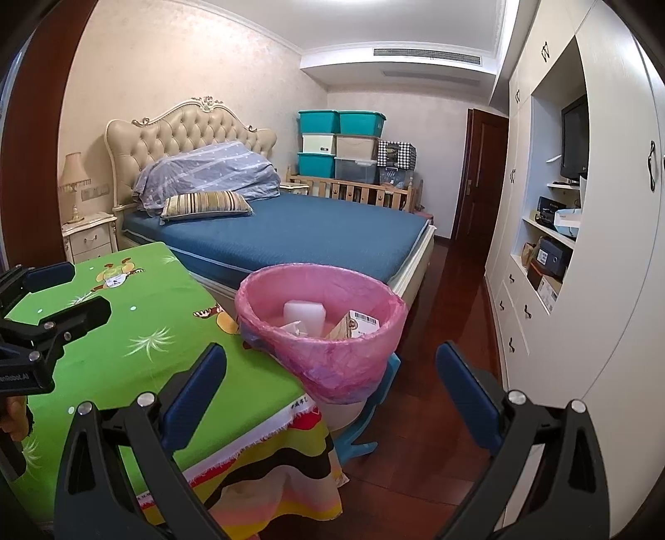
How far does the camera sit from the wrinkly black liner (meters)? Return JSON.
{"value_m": null}
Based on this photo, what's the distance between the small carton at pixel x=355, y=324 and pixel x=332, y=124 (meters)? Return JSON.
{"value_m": 3.349}
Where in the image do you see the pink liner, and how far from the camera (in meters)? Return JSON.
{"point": [320, 328], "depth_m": 0.432}
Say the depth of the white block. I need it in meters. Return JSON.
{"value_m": 0.426}
